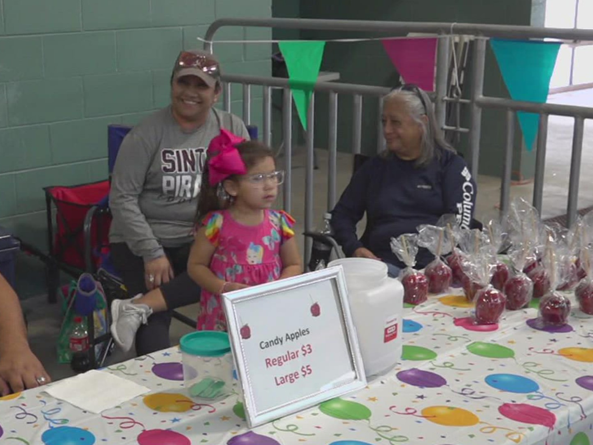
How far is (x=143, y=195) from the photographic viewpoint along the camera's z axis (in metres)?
3.26

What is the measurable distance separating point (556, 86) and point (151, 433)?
1139 centimetres

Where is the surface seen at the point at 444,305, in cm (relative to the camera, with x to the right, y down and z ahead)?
(34, 19, 206)

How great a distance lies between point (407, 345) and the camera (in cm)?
181

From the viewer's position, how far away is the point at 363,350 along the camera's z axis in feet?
5.32

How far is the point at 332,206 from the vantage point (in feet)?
12.5

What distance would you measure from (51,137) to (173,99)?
1235mm

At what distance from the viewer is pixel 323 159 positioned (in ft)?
25.8

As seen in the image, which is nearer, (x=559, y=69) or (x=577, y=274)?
(x=577, y=274)

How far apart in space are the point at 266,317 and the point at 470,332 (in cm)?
59

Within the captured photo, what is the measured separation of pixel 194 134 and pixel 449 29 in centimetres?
101

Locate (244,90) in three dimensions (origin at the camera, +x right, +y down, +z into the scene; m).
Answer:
(-0.25, -0.64, 4.26)

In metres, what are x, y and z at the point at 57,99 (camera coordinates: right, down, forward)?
(-1.13, -0.59, 4.22)

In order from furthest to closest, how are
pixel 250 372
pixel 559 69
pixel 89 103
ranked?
pixel 559 69, pixel 89 103, pixel 250 372

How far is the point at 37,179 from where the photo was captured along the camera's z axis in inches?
167

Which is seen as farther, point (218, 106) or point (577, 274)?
point (218, 106)

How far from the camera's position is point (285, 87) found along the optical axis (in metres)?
3.89

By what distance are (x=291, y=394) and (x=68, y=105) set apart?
3097mm

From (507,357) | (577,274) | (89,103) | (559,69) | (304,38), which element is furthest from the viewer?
(559,69)

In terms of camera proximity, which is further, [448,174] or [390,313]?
[448,174]

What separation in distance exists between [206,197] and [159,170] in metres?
0.69

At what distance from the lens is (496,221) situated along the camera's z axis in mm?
2249

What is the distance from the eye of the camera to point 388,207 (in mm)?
3064
